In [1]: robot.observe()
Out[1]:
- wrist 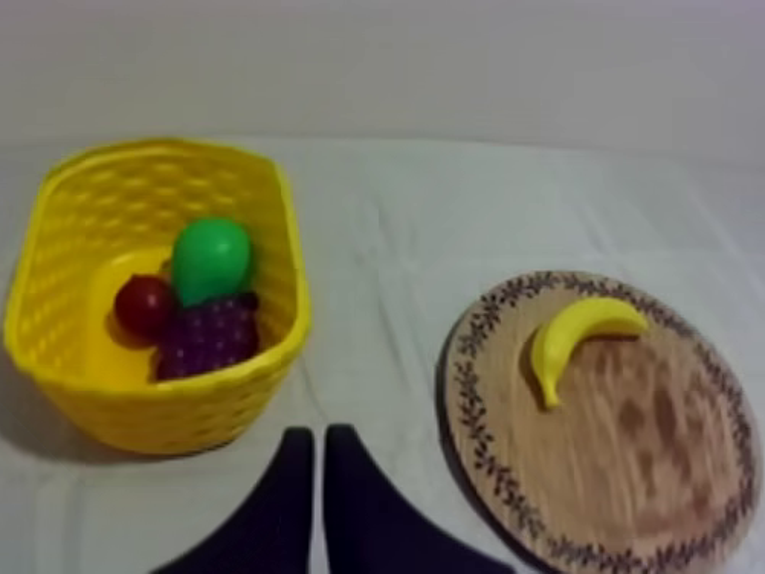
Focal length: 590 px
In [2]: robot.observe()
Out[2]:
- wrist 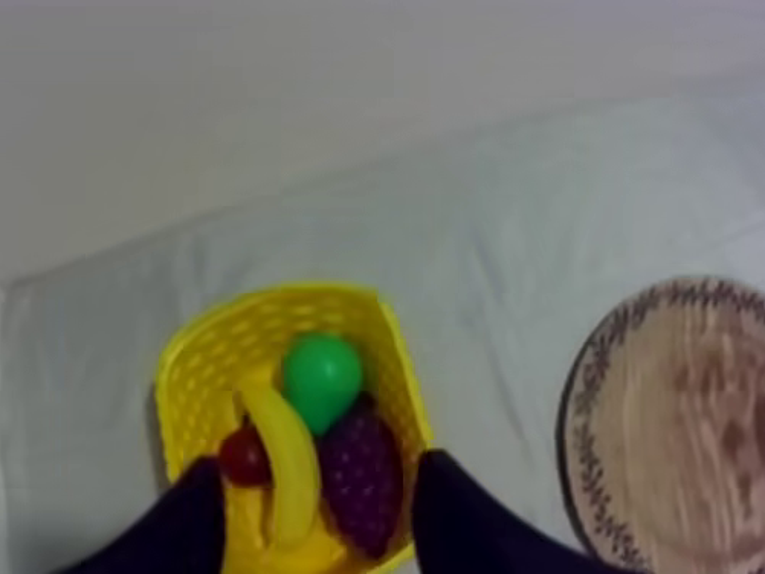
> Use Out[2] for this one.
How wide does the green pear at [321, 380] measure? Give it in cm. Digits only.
7.0
